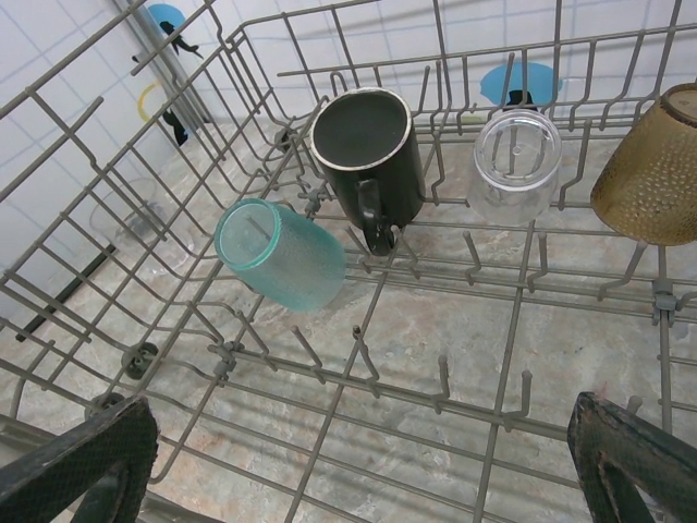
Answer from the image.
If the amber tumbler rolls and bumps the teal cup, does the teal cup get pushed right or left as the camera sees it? left
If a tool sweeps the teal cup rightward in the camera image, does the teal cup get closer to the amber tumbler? yes
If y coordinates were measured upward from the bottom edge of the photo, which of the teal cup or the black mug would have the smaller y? the teal cup
